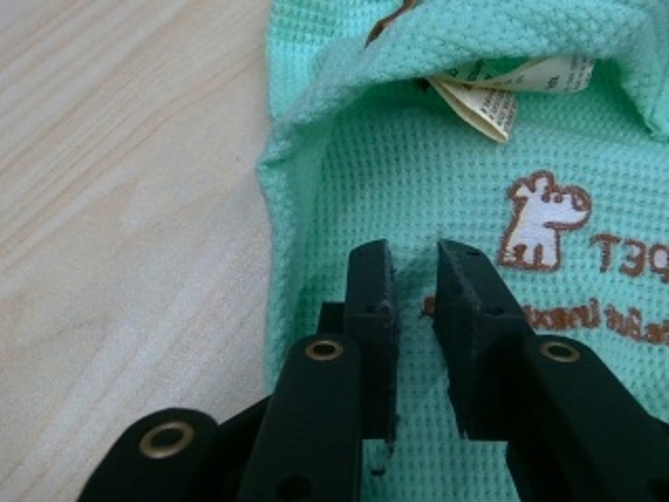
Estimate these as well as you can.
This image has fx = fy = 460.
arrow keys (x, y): Not in view
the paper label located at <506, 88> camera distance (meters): 0.102
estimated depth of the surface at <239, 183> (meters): 0.127
